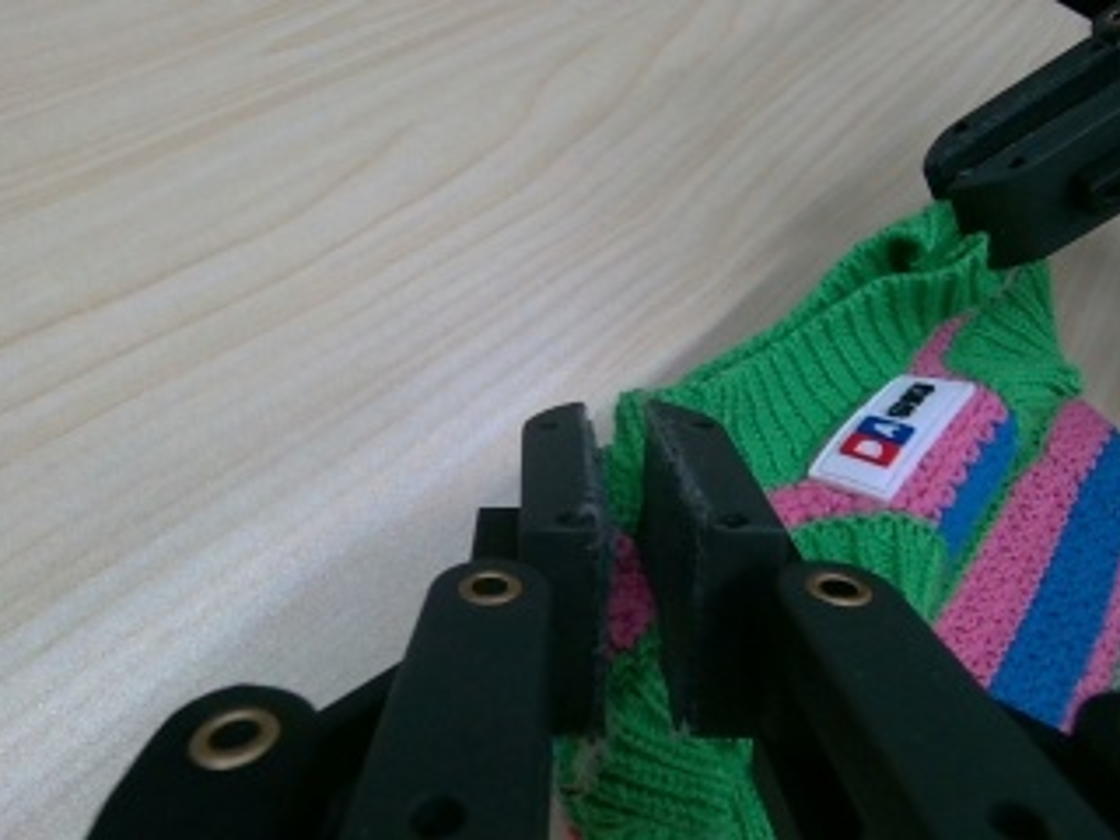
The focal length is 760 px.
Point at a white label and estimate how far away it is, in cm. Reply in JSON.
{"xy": [873, 456], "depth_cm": 11.0}
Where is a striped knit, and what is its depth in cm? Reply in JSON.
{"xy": [1086, 586], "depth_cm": 15.0}
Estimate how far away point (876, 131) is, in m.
0.253
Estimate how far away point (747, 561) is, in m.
0.076
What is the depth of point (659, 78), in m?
0.245
